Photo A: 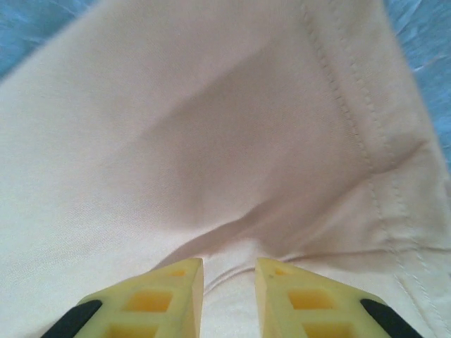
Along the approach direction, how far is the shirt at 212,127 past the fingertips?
2.4cm
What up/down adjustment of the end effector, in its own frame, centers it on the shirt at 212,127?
up 4.3cm
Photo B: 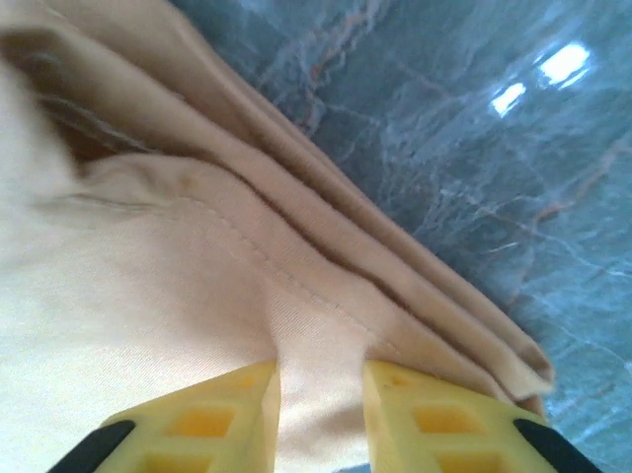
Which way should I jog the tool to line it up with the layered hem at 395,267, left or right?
right
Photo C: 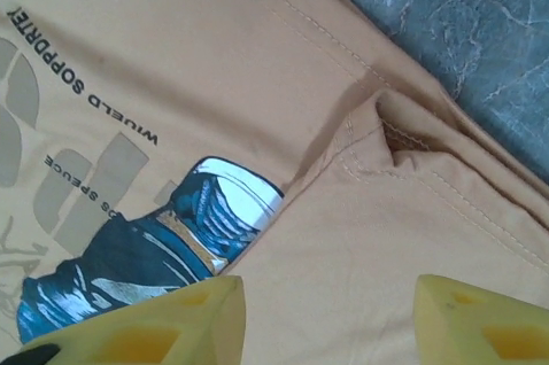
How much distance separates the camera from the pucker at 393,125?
14.7cm
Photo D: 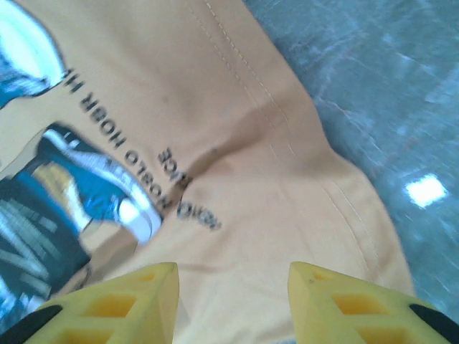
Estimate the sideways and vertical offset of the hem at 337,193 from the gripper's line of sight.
right 4.8cm and up 0.7cm
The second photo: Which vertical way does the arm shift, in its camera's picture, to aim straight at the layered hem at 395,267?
up
